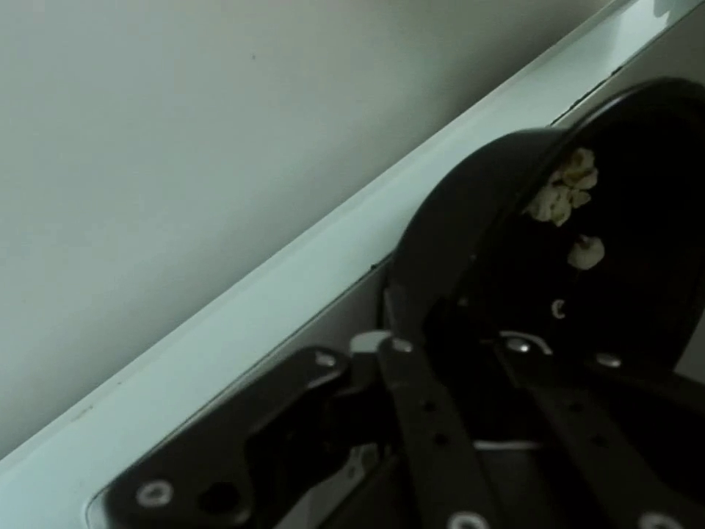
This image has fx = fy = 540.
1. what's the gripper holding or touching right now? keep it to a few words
a dark, round, bowl-like container
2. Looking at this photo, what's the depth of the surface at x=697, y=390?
Looking through the camera, the surface at x=697, y=390 is about 113 millimeters away.
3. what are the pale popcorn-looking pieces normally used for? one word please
eating
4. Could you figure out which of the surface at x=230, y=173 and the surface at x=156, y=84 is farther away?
From the camera's viewpoint, the farther of the surface at x=230, y=173 and the surface at x=156, y=84 is the surface at x=230, y=173.
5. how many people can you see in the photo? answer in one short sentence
there are no people in view.
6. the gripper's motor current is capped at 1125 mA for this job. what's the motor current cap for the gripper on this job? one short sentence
the gripper's motor current is capped at 1125 mA.
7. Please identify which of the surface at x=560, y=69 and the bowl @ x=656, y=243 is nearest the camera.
Between the surface at x=560, y=69 and the bowl @ x=656, y=243, the one that comes first in depth is the bowl @ x=656, y=243.
